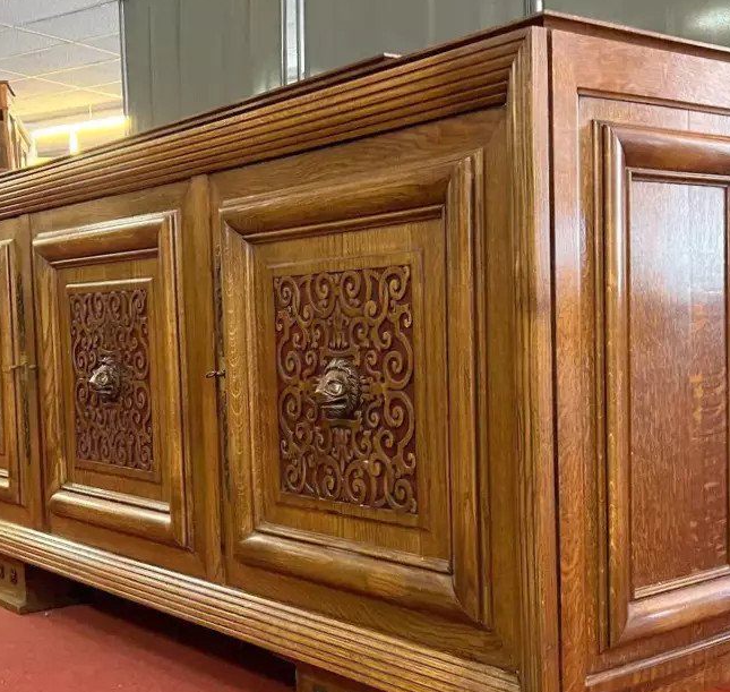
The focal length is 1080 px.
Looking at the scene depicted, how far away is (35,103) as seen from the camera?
9.47 metres

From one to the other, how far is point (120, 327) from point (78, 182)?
29cm

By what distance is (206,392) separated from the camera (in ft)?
5.56

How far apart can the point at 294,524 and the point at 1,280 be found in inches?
41.3

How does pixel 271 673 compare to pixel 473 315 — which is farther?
pixel 271 673

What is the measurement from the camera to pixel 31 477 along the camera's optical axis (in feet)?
7.23

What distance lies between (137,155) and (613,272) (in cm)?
91

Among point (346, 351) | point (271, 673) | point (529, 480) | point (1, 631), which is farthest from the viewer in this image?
point (1, 631)

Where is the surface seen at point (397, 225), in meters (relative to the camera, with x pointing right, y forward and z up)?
(0.04, 1.37, 0.15)

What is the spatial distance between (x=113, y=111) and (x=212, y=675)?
8721 millimetres

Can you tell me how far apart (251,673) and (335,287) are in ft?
2.58

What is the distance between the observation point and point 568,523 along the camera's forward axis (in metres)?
1.19

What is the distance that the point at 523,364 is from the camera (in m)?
1.18

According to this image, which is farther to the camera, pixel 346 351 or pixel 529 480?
pixel 346 351

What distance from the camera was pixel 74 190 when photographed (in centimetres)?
201

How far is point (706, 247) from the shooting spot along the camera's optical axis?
4.48 feet

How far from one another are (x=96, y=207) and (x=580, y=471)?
1.12 metres

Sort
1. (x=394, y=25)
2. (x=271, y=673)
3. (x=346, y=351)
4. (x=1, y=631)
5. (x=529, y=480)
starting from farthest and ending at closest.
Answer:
(x=394, y=25) → (x=1, y=631) → (x=271, y=673) → (x=346, y=351) → (x=529, y=480)

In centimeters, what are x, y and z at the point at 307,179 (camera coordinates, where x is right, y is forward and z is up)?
(-8, 150, 23)

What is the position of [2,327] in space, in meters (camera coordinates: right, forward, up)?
(-0.77, 2.28, 0.04)

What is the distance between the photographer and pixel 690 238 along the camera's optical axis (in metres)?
1.35

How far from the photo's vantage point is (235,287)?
1618 mm

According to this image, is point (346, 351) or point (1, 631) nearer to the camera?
point (346, 351)
